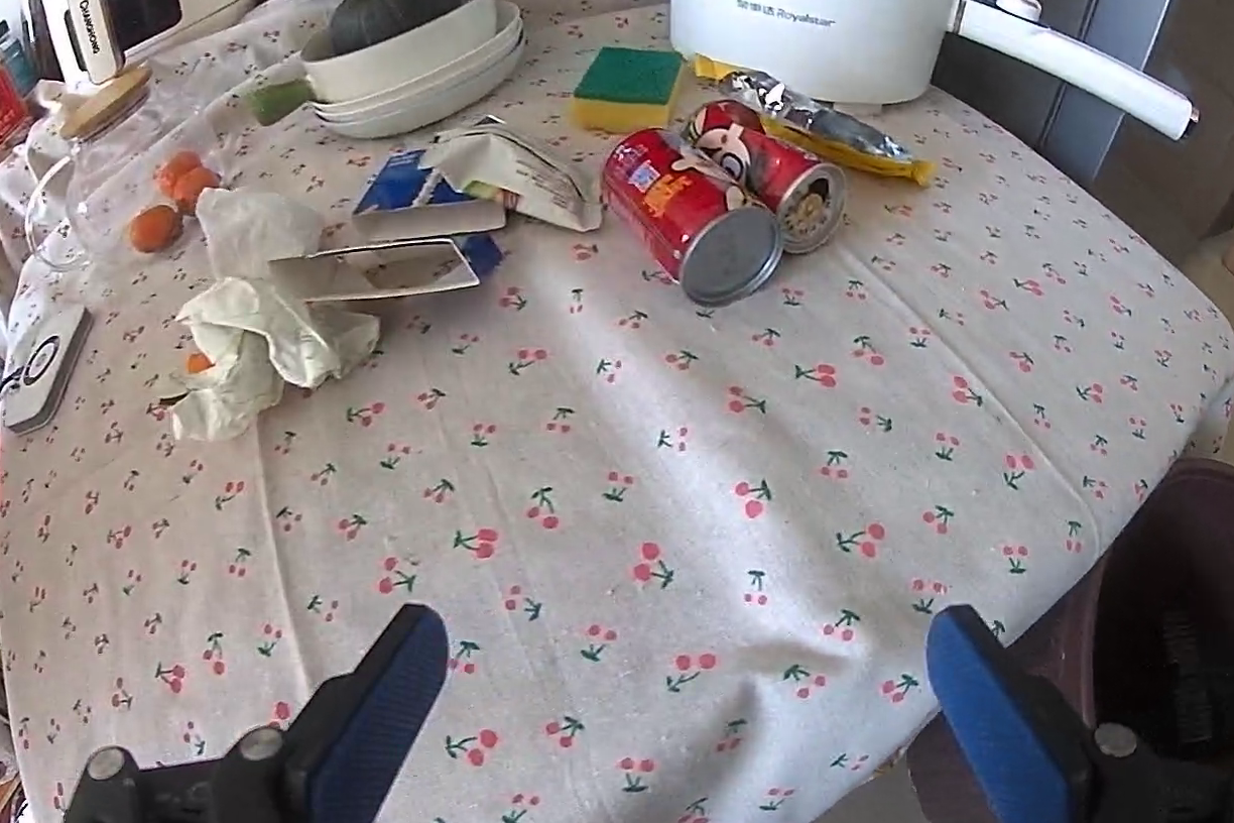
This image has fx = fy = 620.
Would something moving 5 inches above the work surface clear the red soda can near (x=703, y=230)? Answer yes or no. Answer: Yes.
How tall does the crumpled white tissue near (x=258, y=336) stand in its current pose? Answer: 2.6 inches.
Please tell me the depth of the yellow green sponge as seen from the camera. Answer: 13.2 inches.
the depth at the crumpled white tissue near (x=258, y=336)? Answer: 8.3 inches.
